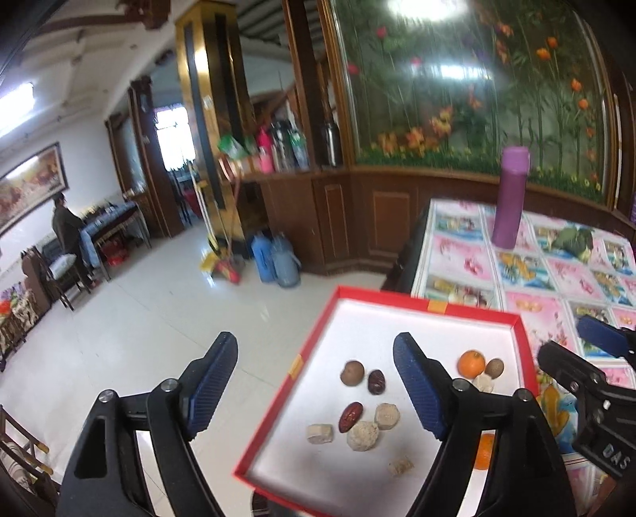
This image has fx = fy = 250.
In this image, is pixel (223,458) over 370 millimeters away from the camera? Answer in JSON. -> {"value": true}
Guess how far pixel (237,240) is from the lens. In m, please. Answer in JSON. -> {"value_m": 2.091}
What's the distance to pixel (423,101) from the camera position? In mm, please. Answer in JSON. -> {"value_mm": 1030}
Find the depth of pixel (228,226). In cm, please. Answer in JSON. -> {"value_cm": 205.4}
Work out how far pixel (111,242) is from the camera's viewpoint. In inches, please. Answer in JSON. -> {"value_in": 109.9}
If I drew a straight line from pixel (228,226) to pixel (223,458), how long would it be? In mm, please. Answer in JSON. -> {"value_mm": 1792}
